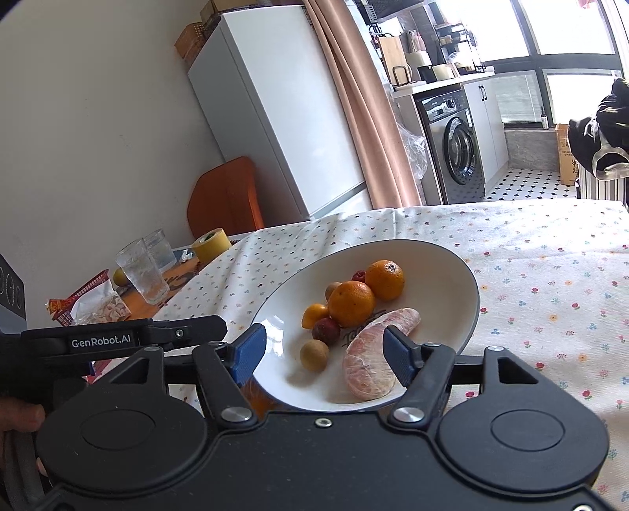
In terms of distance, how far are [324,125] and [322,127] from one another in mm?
12

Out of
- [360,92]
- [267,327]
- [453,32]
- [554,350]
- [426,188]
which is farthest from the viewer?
[453,32]

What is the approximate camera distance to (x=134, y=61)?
36.90 inches

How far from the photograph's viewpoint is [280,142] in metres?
0.946

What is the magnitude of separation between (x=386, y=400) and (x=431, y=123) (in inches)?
61.98

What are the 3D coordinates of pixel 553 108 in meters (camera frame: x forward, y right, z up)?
(1.589, 1.890, 1.239)

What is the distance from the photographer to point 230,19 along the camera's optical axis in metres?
0.725

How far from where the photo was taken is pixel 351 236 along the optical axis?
429 millimetres

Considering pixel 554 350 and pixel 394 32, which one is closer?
pixel 554 350

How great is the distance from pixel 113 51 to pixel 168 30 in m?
0.305

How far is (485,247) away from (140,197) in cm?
133.3

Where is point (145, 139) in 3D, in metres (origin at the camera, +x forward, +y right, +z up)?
(1.084, -0.810, 0.549)

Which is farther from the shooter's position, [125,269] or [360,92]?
[360,92]

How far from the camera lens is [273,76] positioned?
34.60 inches

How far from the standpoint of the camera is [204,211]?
1.245 m

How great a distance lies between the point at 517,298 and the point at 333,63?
112.4 centimetres

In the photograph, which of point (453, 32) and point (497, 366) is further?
point (453, 32)

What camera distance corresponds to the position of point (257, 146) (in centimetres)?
104.1

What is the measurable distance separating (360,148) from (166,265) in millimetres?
854

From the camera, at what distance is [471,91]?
1614mm

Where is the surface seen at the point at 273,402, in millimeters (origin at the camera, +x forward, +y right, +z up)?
(209, -39, -112)

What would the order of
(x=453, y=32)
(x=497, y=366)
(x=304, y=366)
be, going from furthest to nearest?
1. (x=453, y=32)
2. (x=304, y=366)
3. (x=497, y=366)

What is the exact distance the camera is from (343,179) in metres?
1.137
